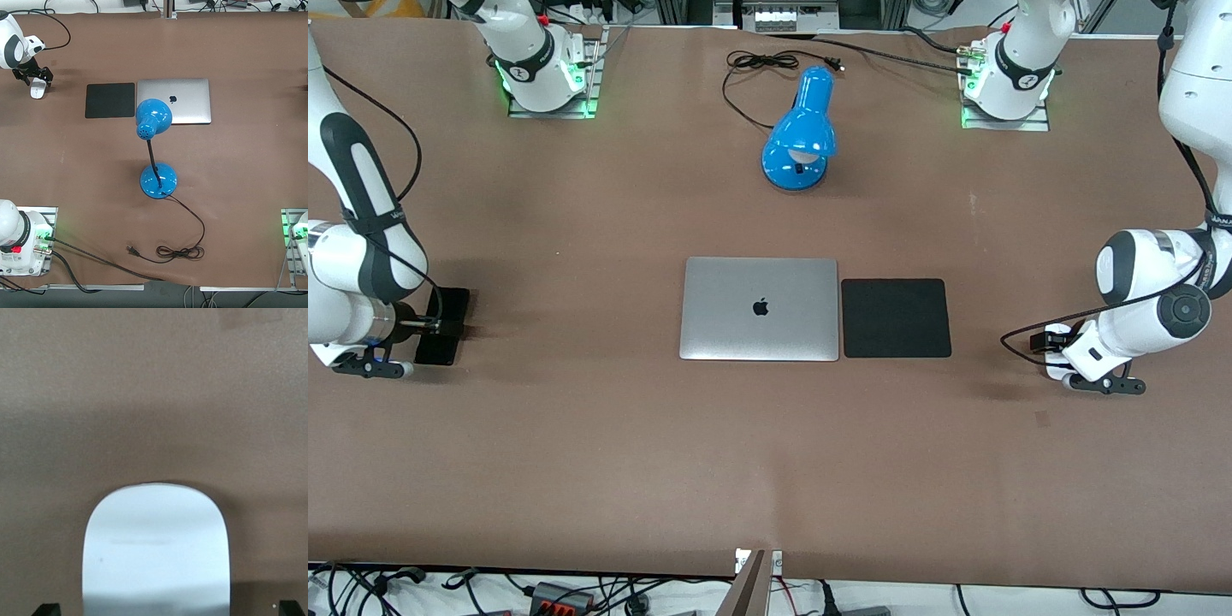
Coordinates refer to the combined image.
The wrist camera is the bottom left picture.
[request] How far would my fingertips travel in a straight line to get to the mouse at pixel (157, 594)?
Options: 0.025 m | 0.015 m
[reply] 0.025 m
